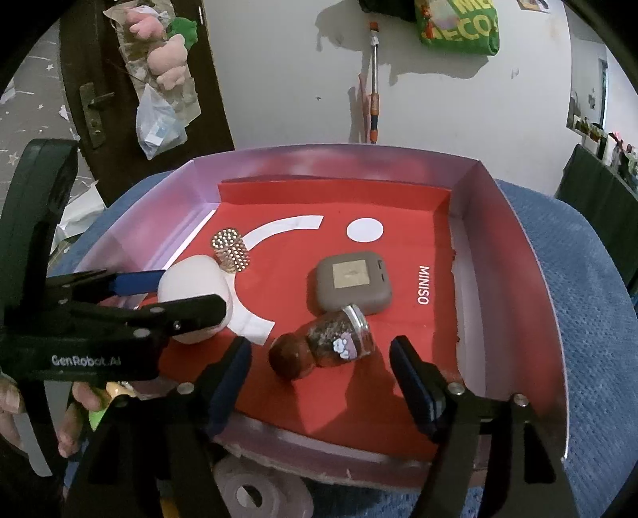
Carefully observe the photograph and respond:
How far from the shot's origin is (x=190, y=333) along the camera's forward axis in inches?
5.50

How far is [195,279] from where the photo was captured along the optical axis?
16.4 cm

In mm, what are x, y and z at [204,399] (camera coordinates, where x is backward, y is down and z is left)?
(-66, 40, 38)

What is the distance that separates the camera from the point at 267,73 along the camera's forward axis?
84.4 centimetres

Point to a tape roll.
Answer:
(255, 490)

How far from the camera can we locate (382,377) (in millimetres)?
127

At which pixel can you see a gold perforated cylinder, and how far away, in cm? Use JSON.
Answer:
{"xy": [231, 249], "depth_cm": 18.6}

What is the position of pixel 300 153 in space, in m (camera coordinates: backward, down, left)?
(-0.215, -0.118, 0.018)

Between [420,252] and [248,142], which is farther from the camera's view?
[248,142]

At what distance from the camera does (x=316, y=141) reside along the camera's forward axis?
42.84 inches

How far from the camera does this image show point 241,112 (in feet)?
3.400

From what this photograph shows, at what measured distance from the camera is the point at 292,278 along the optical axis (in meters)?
0.190

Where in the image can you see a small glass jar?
[319, 347]

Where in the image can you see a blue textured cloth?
[590,299]

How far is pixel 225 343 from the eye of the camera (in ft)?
0.508

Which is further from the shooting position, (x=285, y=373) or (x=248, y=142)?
(x=248, y=142)

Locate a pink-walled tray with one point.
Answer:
(538, 279)

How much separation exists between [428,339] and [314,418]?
0.083 metres

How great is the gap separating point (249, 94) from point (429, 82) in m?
0.853

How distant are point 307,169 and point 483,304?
19.5 centimetres

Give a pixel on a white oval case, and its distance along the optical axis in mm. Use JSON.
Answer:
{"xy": [191, 275], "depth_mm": 167}

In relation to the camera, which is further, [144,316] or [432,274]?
[432,274]

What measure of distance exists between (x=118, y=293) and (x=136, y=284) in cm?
1.9
